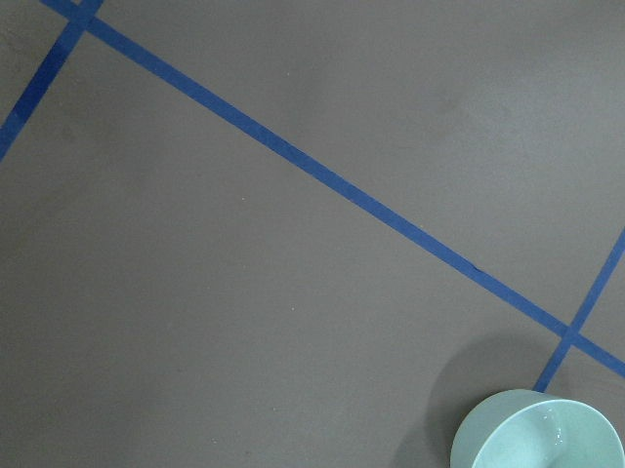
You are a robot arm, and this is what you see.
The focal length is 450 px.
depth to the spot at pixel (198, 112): 285 mm
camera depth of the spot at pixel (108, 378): 286 mm
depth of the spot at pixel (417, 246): 315 mm
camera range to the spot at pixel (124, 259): 283 mm
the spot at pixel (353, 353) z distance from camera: 313 mm
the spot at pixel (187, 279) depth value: 291 mm
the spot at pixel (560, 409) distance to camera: 321 mm
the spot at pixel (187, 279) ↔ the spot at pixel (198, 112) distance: 106 mm
